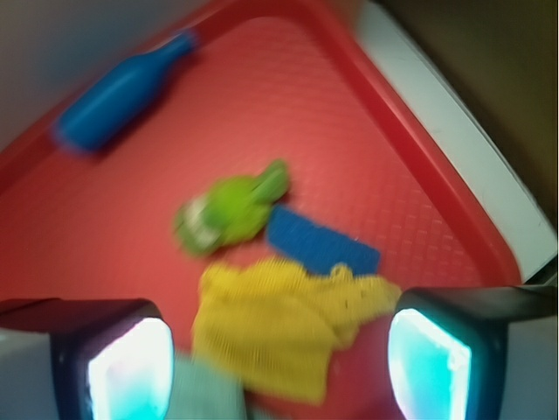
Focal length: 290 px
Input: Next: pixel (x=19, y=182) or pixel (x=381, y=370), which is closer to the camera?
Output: pixel (x=381, y=370)
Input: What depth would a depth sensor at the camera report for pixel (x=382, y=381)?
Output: 0.162 m
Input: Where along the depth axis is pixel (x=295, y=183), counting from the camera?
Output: 0.184 m
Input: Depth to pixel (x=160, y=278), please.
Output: 0.185 m
